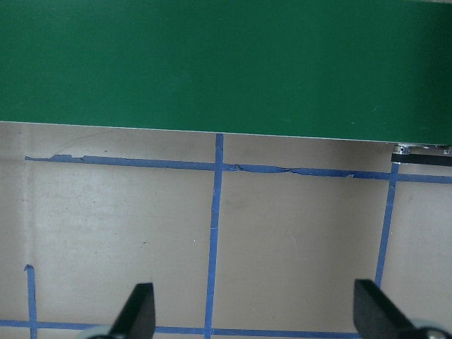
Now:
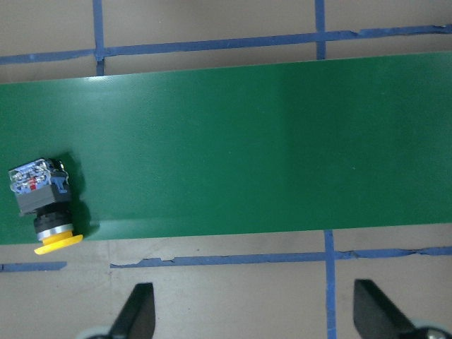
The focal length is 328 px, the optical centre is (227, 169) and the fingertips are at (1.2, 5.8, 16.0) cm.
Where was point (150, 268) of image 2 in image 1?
[61, 163]
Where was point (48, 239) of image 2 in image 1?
out of view
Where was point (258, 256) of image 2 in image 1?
[158, 162]
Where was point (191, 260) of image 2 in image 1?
[99, 160]
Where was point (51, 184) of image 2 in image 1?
out of view
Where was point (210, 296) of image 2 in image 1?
[113, 191]
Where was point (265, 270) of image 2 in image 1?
[162, 173]
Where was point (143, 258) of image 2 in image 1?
[55, 153]
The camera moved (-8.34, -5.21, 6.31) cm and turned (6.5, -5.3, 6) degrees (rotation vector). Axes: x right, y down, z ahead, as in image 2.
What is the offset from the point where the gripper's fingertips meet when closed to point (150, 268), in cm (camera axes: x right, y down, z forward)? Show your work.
Same point in image 1: (61, 163)
Lens distortion: small
With the camera's turn undone = (61, 163) rotated by (-6.5, 5.3, -6) degrees = (99, 215)
Disparity in y = 215 − 268 = -53 px
Pixels from centre = 215 − 169 = 46 px
Depth = (focal length × move down − pixels from centre × move ahead) ÷ disparity = (328 × (-5.21) − 46 × 6.31) ÷ (-53) = (-1708.88 − 290.26) ÷ (-53) = -1999.14 ÷ (-53) = 37.7 cm
Right of the camera = (x − centre x) × depth ÷ focal length = (150 − 227) × 37.7 ÷ 328 = -8.9 cm
Down from the camera = (y − centre y) × depth ÷ focal length = (268 − 169) × 37.7 ÷ 328 = 11.4 cm
From the fingertips = (right, down, depth) − fingertips = (-8.9, 11.4, 37.7) − (1.2, 5.8, 16.0) = (-10.1, 5.6, 21.7) cm
Would closing now pinch that exact spot? no
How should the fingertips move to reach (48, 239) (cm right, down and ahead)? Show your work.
Same point in image 1: out of view, so can't triangulate
Depth ≈ 29.2 cm
Right of the camera = (x − centre x) × depth ÷ focal length = (48 − 227) × 29.2 ÷ 328 = -15.9 cm
Down from the camera = (y − centre y) × depth ÷ focal length = (239 − 169) × 29.2 ÷ 328 = 6.2 cm
From the fingertips = (right, down, depth) − fingertips = (-15.9, 6.2, 29.2) − (1.2, 5.8, 16.0) = (-17.1, 0.4, 13.2) cm
Would closing now pinch that exact spot? no
